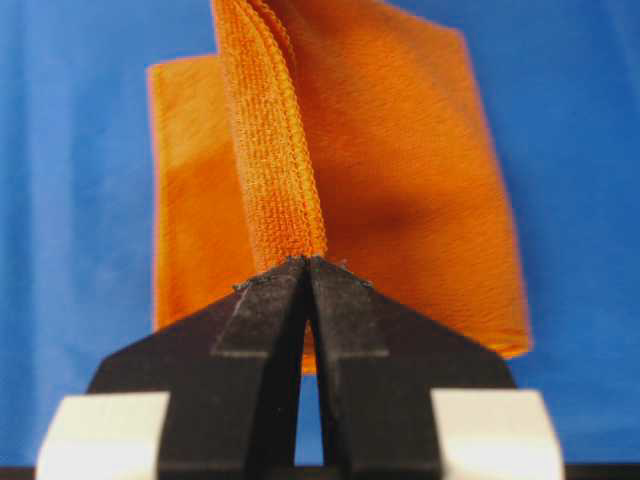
Is the camera closer to the spot at (458, 287) than to the spot at (208, 47)?
a: No
b: Yes
b
What is the depth value of the spot at (608, 397)?
a: 0.270m
b: 0.454m
a
The spot at (97, 117) — depth?
a: 0.313m
b: 0.442m
a
is the spot at (56, 16) behind the spot at (433, 225) depth-wise
a: Yes
b: No
a
Guess how far the spot at (196, 193) is from the lens.
a: 0.082m
b: 0.152m
c: 0.281m
c
Estimate how far the spot at (97, 117) lies from the spot at (433, 225) in the physical scene.
a: 0.258m
b: 0.396m
c: 0.169m
d: 0.110m
c
